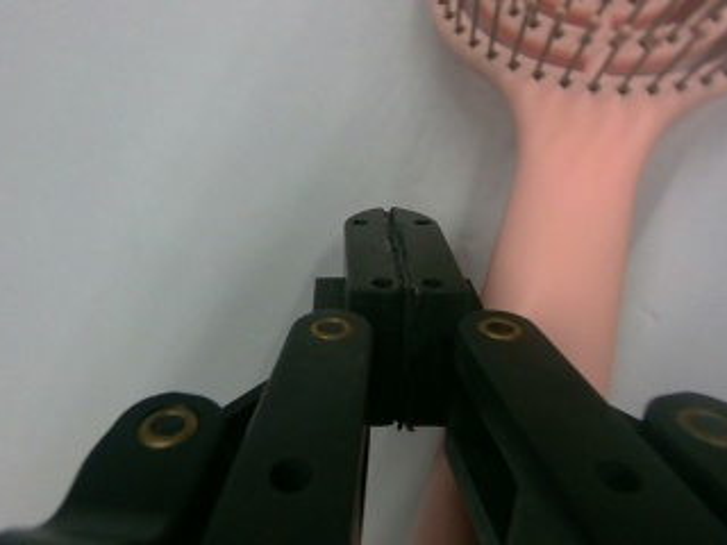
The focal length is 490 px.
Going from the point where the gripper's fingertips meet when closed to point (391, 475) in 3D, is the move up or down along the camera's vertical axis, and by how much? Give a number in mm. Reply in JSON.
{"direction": "down", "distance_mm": 41}

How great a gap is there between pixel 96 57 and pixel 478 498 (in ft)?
0.46

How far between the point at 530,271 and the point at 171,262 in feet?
0.27

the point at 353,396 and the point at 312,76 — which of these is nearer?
the point at 353,396

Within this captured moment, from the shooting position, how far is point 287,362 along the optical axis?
6.9 cm

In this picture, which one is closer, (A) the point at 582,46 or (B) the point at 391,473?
(A) the point at 582,46

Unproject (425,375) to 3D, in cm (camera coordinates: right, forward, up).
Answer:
(1.0, 8.2, -1.7)

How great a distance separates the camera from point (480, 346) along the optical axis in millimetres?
72

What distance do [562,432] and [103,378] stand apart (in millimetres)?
107

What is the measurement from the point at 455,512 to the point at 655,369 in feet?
0.17

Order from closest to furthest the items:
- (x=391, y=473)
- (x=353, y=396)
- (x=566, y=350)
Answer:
1. (x=353, y=396)
2. (x=566, y=350)
3. (x=391, y=473)

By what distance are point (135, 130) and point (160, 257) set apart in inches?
1.37

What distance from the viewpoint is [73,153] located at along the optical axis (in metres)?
0.13

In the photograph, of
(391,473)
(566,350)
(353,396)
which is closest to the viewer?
(353,396)

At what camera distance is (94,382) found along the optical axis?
0.392ft

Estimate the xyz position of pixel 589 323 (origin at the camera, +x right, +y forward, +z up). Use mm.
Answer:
(38, 83, -9)

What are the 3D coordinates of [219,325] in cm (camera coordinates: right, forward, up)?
(-3.4, 11.6, -1.3)

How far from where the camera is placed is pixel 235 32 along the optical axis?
0.12m

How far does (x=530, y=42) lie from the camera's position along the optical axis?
8.5 centimetres

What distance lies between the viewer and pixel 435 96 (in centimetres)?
11.4

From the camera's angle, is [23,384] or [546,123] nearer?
[546,123]

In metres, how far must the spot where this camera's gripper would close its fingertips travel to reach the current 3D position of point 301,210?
0.03

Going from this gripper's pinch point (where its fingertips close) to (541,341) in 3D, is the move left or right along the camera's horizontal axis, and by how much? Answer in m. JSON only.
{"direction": "right", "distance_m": 0.019}

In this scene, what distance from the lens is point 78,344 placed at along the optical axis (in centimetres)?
12.1

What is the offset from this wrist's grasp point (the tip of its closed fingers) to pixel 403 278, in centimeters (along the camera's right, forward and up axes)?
(-0.1, -2.8, 0.1)

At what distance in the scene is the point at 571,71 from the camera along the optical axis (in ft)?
0.28
